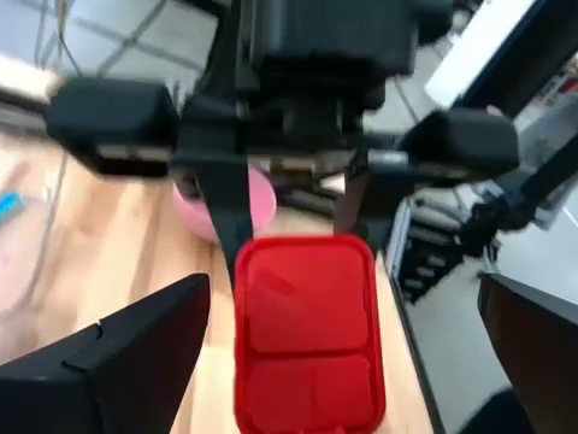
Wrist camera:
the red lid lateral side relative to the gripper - Left
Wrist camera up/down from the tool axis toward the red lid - Down
